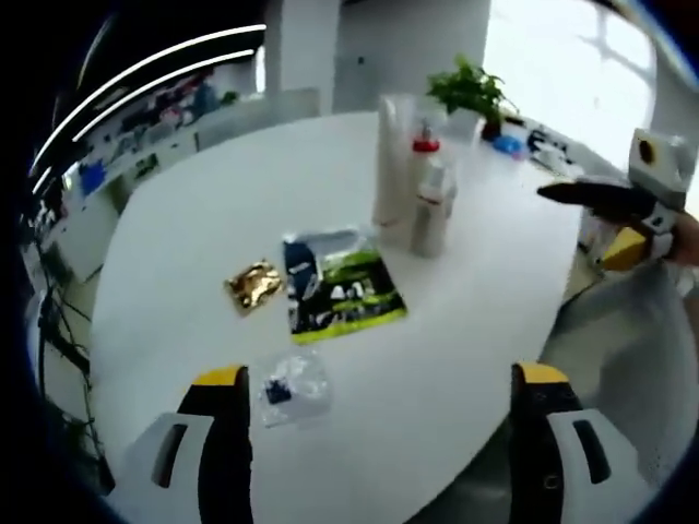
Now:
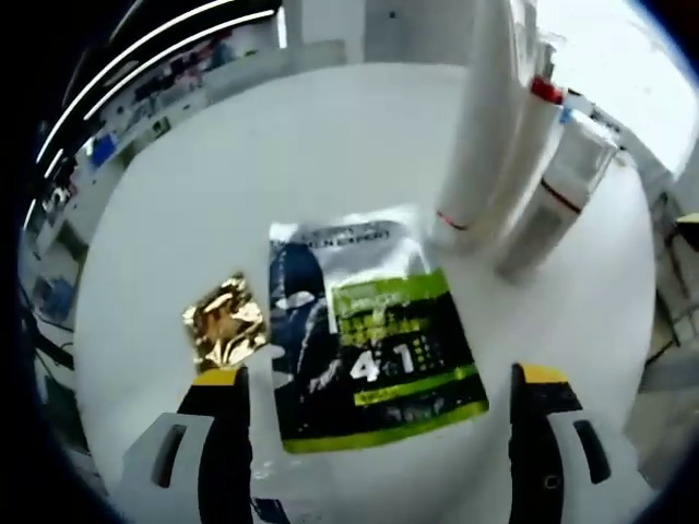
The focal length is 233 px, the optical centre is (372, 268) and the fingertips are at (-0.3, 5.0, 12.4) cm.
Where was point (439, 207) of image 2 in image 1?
[374, 216]
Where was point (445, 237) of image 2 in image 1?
[378, 232]
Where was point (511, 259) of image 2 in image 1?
[415, 239]
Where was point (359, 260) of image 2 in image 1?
[334, 247]
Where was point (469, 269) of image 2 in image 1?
[394, 249]
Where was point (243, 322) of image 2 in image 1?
[269, 281]
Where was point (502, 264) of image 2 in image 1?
[411, 244]
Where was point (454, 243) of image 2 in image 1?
[383, 235]
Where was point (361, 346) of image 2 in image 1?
[336, 284]
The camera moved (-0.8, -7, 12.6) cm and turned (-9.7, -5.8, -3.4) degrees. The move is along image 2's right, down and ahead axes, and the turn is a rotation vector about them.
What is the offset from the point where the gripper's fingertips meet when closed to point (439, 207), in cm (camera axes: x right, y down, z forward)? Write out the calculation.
In image 1: (374, 216)
Lens distortion: too large to triangulate
Depth ≈ 13.8 cm
Right of the camera ≈ 4.2 cm
Down from the camera ≈ -3.8 cm
From the fingertips = (right, down, depth) - fingertips = (4.2, -3.8, 13.8) - (-0.3, 5.0, 12.4) = (4.5, -8.8, 1.4) cm
Between the fingers? no
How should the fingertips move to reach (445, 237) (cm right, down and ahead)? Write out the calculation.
In image 1: (378, 232)
Lens distortion: small
With the camera's turn undone = (378, 232) rotated by (9.7, 5.8, 3.4) degrees = (406, 191)
Parallax in y = 191 - 237 = -46 px
Pixels from centre = 191 - 268 = -77 px
Depth = (focal length × move down - pixels from centre × move ahead) / parallax = (233 × (-7) - (-77) × 12.6) / (-46) = (-1631 - (-970.2)) / (-46) = -660.8 / (-46) = 14.4 cm
Right of the camera ≈ 4.7 cm
Down from the camera ≈ -2.0 cm
From the fingertips = (right, down, depth) - fingertips = (4.7, -2.0, 14.4) - (-0.3, 5.0, 12.4) = (5.0, -7.0, 2.0) cm
Between the fingers? no
